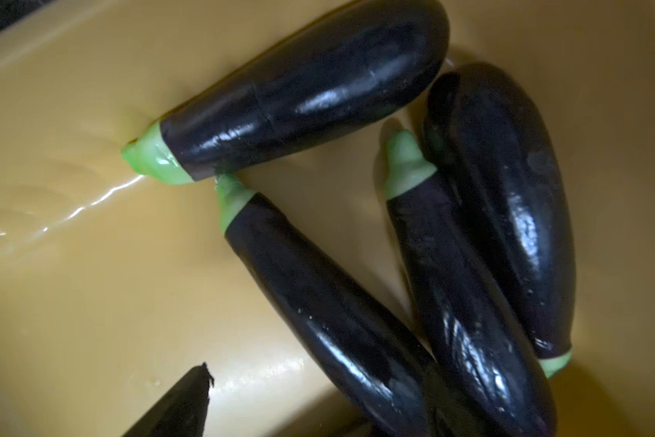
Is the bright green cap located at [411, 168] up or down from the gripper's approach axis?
up

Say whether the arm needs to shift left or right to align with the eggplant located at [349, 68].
right

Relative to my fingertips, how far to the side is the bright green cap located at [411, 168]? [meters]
0.048 to the right

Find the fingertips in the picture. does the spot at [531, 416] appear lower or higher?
lower

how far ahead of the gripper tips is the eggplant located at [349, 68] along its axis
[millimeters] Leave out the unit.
53

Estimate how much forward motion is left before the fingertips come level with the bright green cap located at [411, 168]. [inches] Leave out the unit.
2.5

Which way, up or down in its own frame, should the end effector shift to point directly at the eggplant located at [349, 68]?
up

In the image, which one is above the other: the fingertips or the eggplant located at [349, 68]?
the eggplant located at [349, 68]

